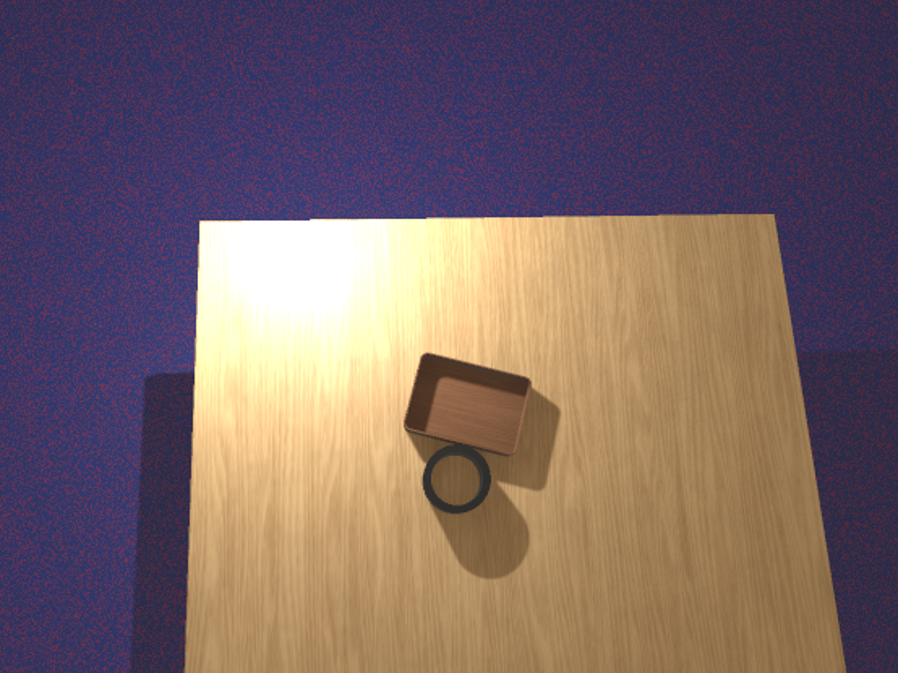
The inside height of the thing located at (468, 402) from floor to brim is 3.1 cm.
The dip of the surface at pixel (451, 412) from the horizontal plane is 0 degrees.
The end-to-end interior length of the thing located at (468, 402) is 17.2 cm.
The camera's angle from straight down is 15 degrees.
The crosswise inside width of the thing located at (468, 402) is 11.8 cm.
